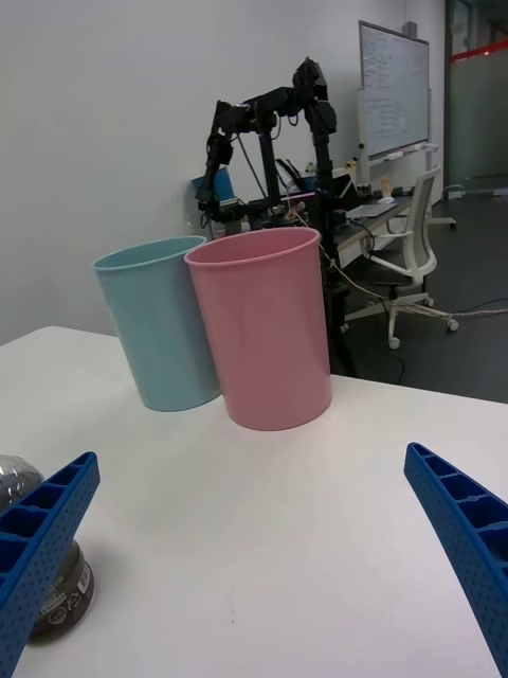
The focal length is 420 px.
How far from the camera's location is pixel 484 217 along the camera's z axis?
4791 millimetres

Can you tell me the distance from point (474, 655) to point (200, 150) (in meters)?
2.23

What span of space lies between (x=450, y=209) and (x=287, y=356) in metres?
5.92

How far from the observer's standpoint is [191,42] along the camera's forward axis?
198.1cm

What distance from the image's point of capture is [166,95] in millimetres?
1906

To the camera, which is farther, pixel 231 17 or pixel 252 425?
pixel 231 17

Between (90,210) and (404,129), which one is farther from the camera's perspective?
(404,129)

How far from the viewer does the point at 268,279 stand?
1.434 feet

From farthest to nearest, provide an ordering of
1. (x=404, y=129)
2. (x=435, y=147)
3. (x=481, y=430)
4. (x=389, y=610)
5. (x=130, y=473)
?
(x=435, y=147)
(x=404, y=129)
(x=130, y=473)
(x=481, y=430)
(x=389, y=610)

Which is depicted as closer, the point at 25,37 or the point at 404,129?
the point at 25,37

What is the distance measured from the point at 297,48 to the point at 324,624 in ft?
10.64

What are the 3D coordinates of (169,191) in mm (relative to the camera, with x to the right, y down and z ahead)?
(-384, -726, 1992)

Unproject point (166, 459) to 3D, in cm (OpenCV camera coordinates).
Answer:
(-10.2, 14.3, 51.2)

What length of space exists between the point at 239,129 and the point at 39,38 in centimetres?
98.0

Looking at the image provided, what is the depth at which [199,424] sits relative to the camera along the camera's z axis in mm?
570

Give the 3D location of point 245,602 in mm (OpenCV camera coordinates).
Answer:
(-4, 207, 328)

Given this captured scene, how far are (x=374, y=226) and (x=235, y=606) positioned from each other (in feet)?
6.86

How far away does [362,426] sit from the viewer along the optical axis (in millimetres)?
503

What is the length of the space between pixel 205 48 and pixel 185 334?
210.6cm

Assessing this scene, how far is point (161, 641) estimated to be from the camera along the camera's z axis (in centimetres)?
31.2

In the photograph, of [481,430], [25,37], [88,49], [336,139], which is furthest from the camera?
[336,139]

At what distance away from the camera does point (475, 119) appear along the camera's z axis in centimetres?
560.9

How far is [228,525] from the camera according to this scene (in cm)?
40.2
